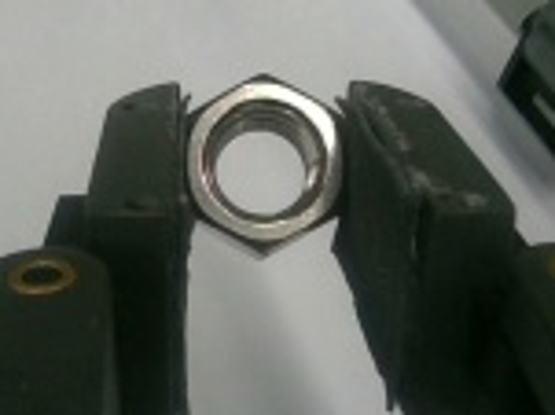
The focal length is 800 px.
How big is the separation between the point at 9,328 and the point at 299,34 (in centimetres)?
13.8

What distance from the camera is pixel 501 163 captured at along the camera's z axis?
6.80 inches

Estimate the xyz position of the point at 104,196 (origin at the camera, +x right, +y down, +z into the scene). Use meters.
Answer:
(-0.017, -0.001, 0.079)

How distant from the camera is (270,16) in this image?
7.65 inches

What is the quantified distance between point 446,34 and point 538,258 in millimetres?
119

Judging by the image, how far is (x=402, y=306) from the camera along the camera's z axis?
0.268ft

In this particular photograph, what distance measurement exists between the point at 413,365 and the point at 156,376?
1.02 inches

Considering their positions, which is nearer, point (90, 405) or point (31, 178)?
point (90, 405)

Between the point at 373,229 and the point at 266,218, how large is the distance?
0.040 feet

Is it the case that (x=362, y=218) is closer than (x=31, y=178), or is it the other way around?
(x=362, y=218)

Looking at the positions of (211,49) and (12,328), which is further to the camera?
(211,49)

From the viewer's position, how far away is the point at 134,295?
0.077 metres

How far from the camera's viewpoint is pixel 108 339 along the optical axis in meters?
0.067

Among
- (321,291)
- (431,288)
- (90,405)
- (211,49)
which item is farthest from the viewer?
(211,49)

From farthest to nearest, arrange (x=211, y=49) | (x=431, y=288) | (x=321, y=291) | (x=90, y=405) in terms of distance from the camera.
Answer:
(x=211, y=49) → (x=321, y=291) → (x=431, y=288) → (x=90, y=405)

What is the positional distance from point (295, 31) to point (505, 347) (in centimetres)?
12.8

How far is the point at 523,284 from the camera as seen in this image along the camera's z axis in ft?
0.245

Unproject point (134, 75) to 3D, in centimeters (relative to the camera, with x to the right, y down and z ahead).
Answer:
(-3.5, -3.2, 19.1)

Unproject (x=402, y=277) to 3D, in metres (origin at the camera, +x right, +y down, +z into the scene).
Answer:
(0.012, 0.007, 0.082)

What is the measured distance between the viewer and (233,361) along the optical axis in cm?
16.1

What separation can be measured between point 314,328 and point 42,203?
68 millimetres

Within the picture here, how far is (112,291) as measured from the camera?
0.241 ft

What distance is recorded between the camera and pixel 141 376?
7.9 centimetres
